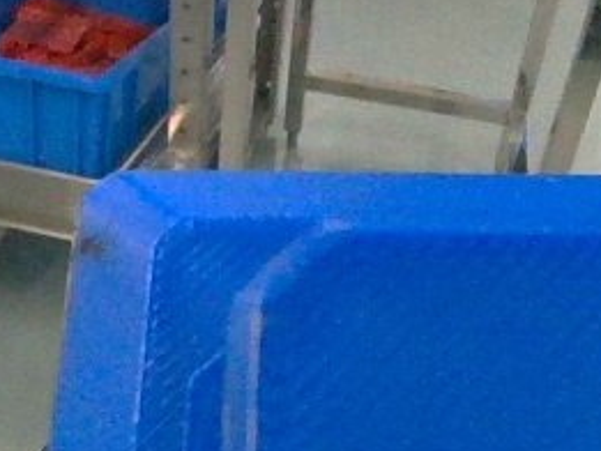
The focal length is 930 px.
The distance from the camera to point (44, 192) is 1301 mm.
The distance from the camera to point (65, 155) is 1283 mm.
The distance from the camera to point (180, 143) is 1363 mm.
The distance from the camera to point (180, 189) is 79 mm.
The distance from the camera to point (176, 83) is 1304 mm.
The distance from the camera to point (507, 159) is 1869 mm.
